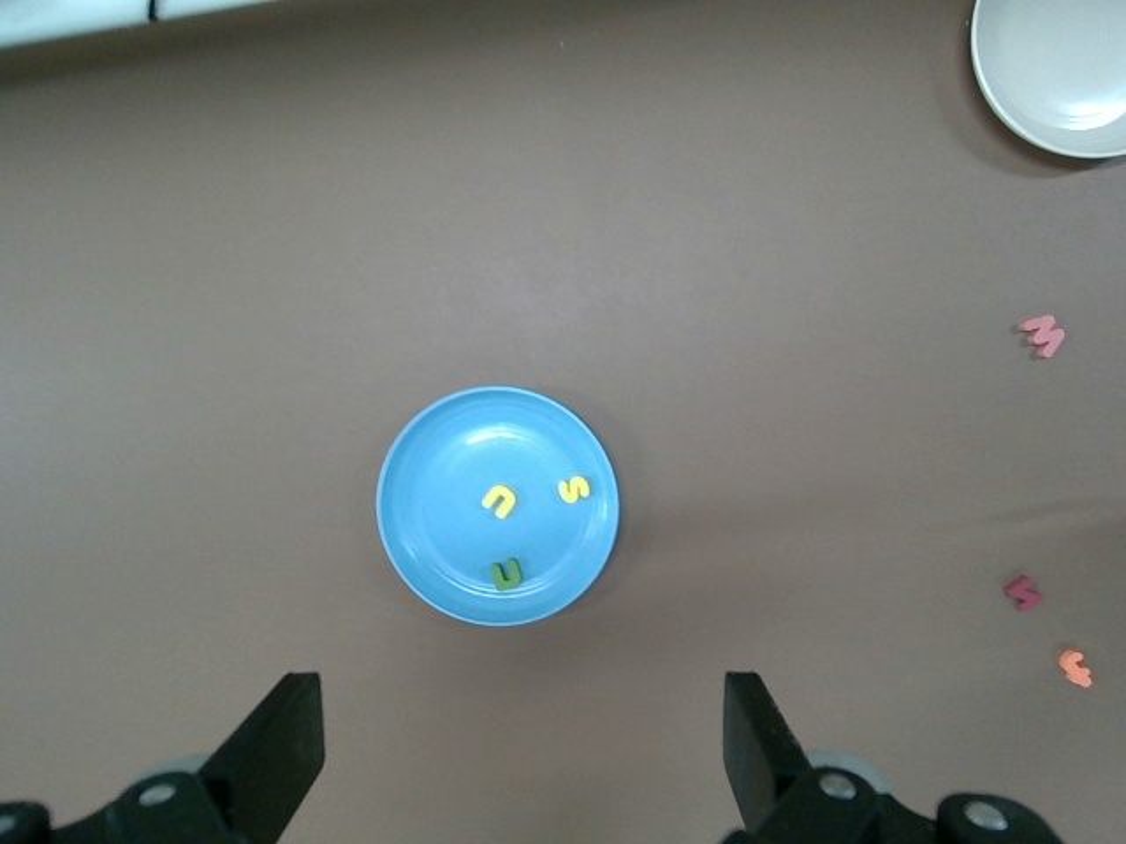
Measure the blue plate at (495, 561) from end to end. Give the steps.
Physical size ≈ 19.7 cm
Opposite edges: (413, 420), (583, 591)
Apparent size = √((583 − 413)² + (591 − 420)²) = 241 px
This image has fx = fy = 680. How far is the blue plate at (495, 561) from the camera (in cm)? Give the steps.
Distance from the camera = focal length × physical size ÷ apparent size = 680 × 19.7 ÷ 241 = 55.6 cm
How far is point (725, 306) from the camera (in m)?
0.566
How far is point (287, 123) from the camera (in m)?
0.565
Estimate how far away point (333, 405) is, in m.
0.577
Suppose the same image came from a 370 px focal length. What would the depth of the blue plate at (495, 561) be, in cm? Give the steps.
Distance from the camera = focal length × physical size ÷ apparent size = 370 × 19.7 ÷ 241 = 30.2 cm
